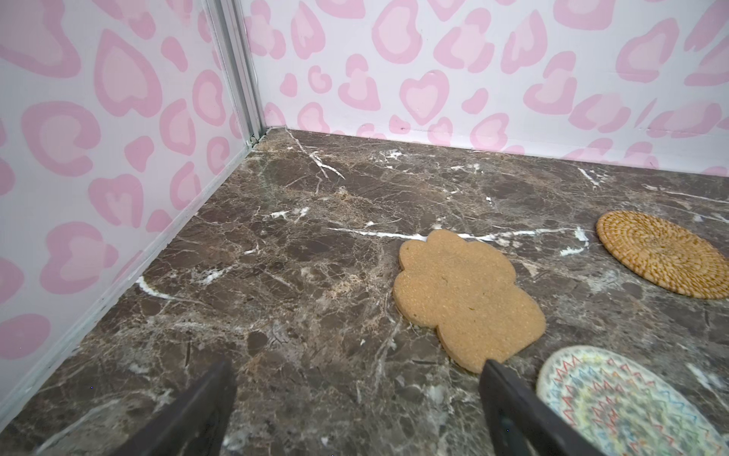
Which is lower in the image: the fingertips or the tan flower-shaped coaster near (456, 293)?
the fingertips
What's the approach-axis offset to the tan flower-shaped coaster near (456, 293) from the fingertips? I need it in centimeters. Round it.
around 11 cm
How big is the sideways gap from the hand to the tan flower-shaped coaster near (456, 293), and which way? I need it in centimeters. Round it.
9 cm right
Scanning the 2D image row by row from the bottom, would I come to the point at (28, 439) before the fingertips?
yes
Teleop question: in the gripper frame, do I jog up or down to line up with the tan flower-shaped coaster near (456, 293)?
down
